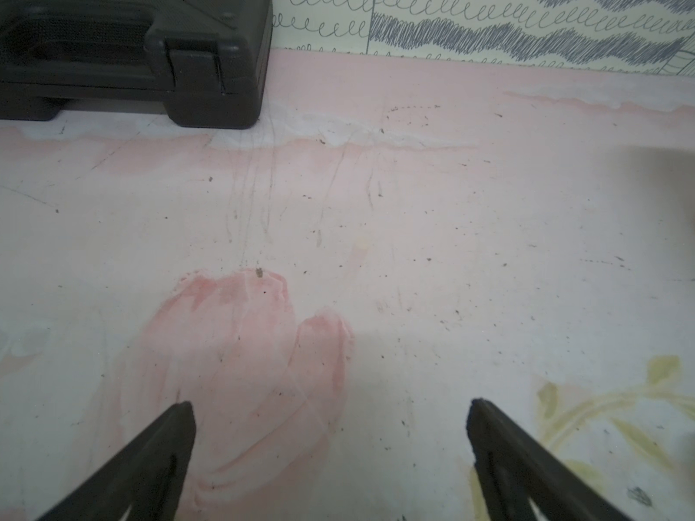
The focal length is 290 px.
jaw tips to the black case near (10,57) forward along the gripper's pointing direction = 6.8 inches.
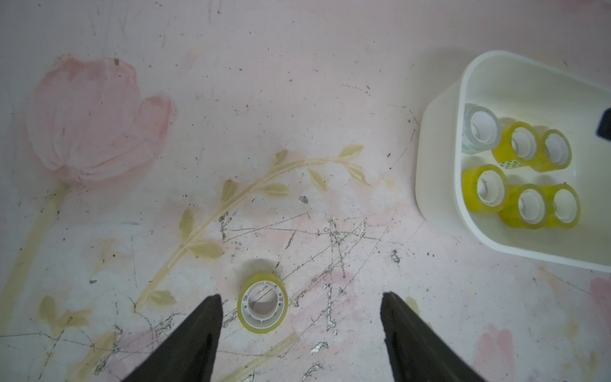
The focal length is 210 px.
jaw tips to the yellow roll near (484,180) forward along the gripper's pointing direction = 6.2 inches.
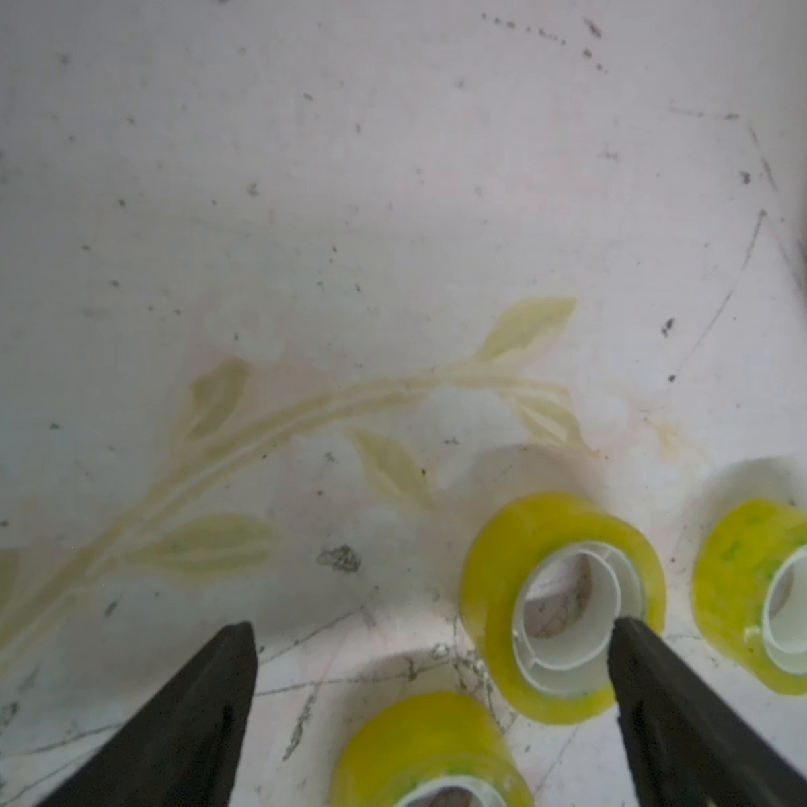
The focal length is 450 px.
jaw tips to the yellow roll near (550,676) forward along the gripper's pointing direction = 0.3 inches.
